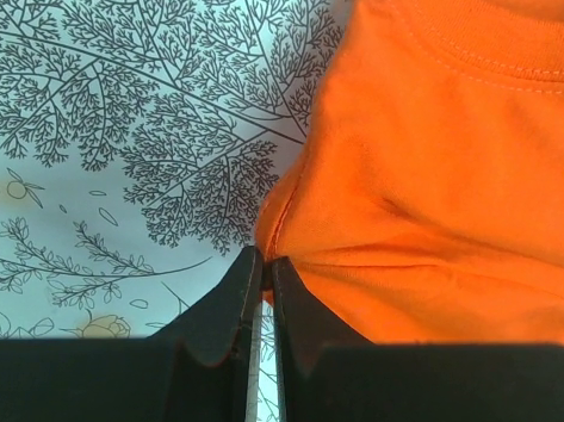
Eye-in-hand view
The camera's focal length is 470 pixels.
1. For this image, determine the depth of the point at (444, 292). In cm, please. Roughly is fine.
19
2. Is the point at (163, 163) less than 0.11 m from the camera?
Nope
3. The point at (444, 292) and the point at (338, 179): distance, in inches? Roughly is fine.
3
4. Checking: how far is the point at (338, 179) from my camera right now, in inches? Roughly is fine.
6
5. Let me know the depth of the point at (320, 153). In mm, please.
155
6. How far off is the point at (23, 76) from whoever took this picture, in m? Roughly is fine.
0.15
